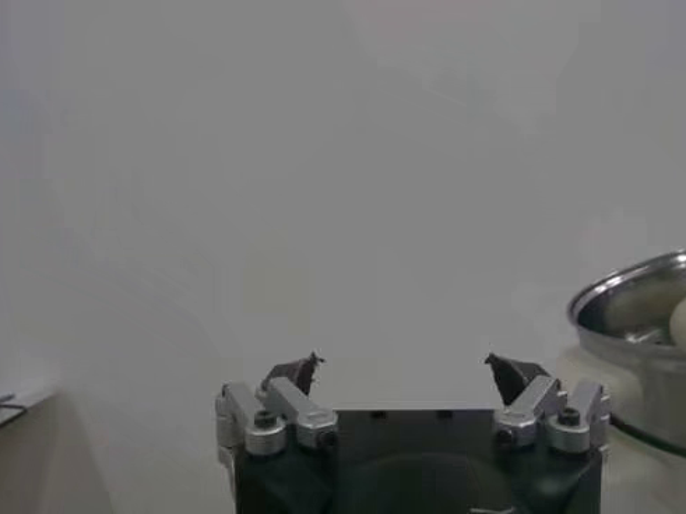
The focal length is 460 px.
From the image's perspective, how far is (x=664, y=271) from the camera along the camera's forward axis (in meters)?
0.427

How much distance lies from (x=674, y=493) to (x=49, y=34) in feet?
2.671

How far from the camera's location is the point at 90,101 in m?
0.629

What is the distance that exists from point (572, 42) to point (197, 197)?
1.803 feet

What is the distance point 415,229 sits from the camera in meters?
0.635

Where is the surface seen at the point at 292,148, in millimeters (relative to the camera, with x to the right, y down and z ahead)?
(-66, -145, 626)

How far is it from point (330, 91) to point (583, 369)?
461 millimetres

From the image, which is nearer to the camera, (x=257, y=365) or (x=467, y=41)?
(x=467, y=41)

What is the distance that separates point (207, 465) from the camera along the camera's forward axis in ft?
2.289

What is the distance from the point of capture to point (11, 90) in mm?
632

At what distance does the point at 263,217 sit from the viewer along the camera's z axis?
25.22 inches

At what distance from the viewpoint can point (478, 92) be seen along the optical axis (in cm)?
60.8

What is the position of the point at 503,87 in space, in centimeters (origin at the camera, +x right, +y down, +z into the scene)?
(21.8, -23.0, 60.6)

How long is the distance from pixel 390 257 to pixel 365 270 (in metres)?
0.039

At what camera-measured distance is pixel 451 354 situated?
2.160ft

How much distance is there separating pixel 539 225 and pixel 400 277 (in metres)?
0.211

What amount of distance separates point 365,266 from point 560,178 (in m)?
0.300

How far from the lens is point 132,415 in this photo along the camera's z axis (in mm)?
690

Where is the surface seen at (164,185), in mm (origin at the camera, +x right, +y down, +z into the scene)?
(-240, -97, 640)

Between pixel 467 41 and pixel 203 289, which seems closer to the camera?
pixel 467 41
